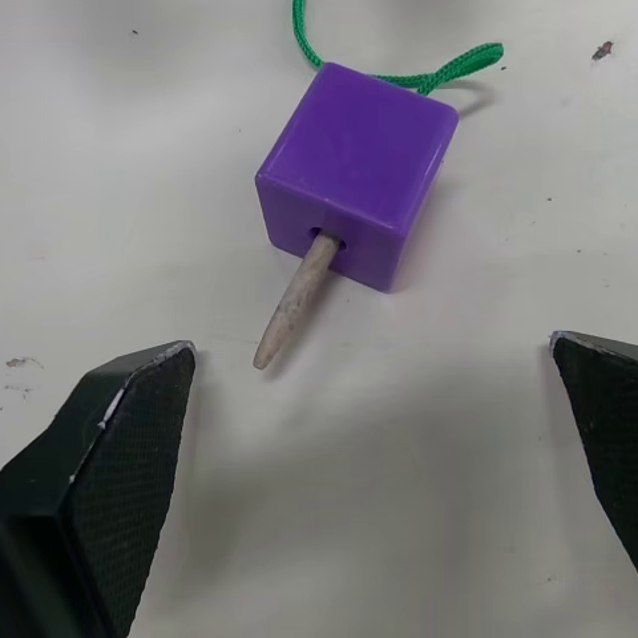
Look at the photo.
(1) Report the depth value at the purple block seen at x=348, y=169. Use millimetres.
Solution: 90 mm.
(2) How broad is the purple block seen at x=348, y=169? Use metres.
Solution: Just about 0.028 m.
